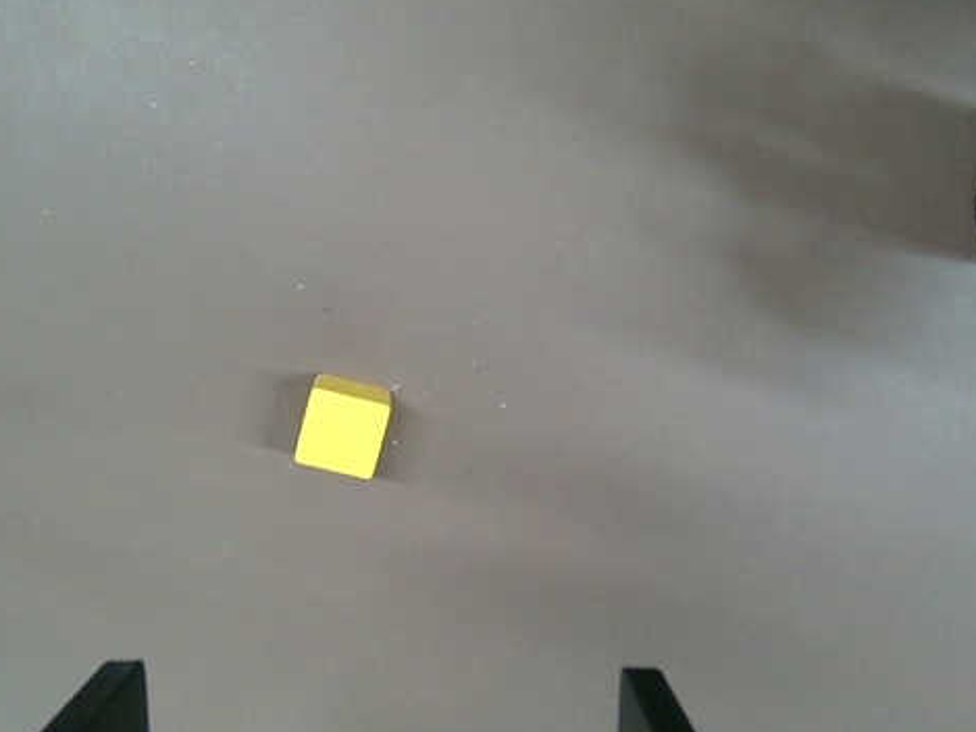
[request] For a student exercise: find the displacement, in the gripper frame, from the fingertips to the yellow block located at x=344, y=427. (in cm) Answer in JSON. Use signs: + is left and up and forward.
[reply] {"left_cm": 4.7, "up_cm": 0.1, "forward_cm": 33.1}
